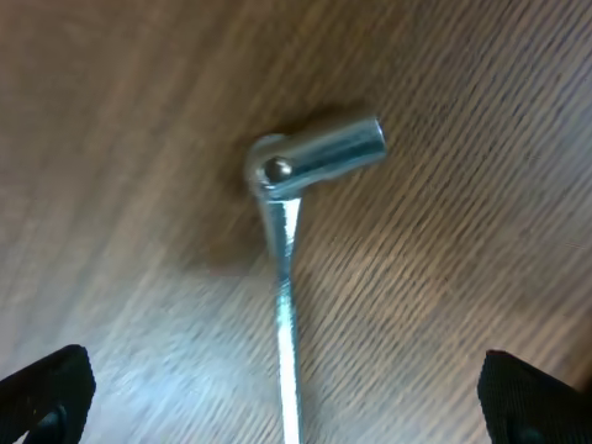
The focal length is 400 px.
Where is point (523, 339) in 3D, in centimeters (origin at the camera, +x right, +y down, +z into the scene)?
(6.7, 3.5, 11.9)

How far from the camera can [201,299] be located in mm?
126

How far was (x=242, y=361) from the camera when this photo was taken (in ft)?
0.423

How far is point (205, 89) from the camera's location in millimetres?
114

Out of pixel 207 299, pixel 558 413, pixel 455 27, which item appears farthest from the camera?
pixel 207 299

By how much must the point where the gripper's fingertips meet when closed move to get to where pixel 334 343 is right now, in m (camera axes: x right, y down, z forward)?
(0.015, 0.003, 0.030)

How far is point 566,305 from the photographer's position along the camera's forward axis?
0.379 ft

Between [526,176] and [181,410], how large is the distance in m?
0.129

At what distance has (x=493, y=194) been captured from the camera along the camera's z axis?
0.112 m

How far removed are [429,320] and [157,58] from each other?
0.111 meters

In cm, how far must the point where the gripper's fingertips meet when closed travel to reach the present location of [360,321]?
3.6

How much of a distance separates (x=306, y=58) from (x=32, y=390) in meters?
0.100

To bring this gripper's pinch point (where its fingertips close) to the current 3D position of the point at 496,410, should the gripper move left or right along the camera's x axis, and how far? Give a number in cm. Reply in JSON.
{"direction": "right", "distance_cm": 4.7}

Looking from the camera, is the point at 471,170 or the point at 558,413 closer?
the point at 558,413

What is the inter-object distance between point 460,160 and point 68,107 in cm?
11.6

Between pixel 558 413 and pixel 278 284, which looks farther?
pixel 278 284

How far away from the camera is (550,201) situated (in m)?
0.111

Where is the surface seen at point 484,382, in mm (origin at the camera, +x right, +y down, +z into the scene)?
(44, 38, 95)

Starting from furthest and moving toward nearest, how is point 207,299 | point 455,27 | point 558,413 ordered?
1. point 207,299
2. point 455,27
3. point 558,413

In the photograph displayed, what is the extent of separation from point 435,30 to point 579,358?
0.334 feet

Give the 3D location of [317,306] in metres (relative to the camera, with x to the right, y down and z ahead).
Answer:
(0.007, 0.026, 0.123)

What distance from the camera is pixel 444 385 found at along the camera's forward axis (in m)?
0.124

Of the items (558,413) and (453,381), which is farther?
(453,381)

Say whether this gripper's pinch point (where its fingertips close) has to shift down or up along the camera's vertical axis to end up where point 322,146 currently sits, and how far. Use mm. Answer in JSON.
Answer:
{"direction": "up", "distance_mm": 54}

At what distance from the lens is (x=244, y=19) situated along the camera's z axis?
11.0 centimetres

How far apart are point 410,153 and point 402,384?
7.1cm

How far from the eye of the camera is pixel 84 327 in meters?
0.133
